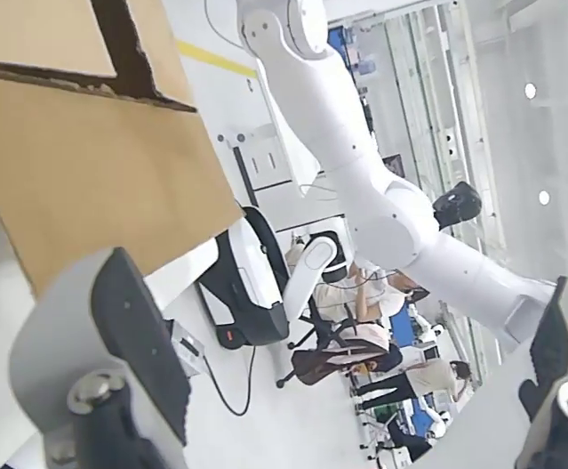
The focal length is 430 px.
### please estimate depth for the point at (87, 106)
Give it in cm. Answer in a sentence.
Seen from the camera, the point at (87, 106) lies at a depth of 28.3 centimetres.

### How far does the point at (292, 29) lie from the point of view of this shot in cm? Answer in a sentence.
In this image, the depth of the point at (292, 29) is roughly 52.0 centimetres.

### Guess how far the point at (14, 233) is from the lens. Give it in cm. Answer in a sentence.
The distance from the camera to the point at (14, 233) is 19.7 centimetres.

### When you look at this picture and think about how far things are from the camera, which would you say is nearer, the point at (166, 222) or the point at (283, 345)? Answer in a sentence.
In the comparison between the point at (166, 222) and the point at (283, 345), the closer to the camera is the point at (166, 222).

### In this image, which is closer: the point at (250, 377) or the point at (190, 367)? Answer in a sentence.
Between the point at (250, 377) and the point at (190, 367), the one that comes first in depth is the point at (190, 367).

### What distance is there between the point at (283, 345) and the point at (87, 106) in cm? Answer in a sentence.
The point at (283, 345) and the point at (87, 106) sit about 296.3 centimetres from each other.

